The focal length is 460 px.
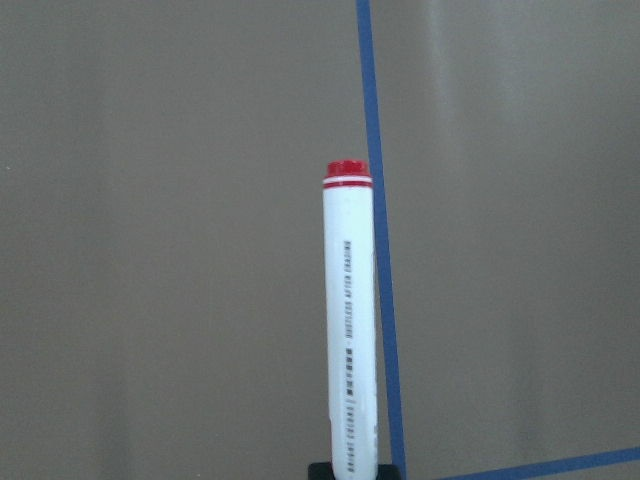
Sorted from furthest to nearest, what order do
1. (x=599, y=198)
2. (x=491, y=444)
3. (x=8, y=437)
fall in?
(x=599, y=198) → (x=491, y=444) → (x=8, y=437)

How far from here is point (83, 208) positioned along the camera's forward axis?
310mm

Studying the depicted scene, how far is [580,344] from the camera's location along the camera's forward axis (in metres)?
0.359

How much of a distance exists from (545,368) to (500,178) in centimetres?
14.9

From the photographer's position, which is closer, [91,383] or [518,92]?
[91,383]

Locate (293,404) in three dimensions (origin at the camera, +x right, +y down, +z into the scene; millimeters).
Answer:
(-19, 113, 324)

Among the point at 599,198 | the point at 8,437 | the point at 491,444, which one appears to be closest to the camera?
the point at 8,437

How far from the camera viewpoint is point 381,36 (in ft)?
1.150

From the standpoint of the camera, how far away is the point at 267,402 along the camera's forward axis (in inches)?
12.63

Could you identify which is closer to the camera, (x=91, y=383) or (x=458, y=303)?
(x=91, y=383)

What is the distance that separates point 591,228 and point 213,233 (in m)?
0.292

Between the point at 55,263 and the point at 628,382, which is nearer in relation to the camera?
the point at 55,263

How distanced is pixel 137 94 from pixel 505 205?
281 millimetres

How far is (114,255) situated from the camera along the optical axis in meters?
0.312

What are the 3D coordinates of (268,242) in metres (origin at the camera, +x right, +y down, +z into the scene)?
(-0.036, 0.000, 0.328)

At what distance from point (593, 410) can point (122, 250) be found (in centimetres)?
36.9

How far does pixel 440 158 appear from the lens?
351mm

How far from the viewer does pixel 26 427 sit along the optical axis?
0.297 metres

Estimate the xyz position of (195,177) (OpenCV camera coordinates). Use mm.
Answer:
(-87, -45, 323)

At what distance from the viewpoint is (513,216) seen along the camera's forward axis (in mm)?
357

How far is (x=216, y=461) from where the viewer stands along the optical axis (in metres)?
0.313

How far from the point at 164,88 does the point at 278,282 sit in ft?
0.516

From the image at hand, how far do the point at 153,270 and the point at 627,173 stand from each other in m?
0.375
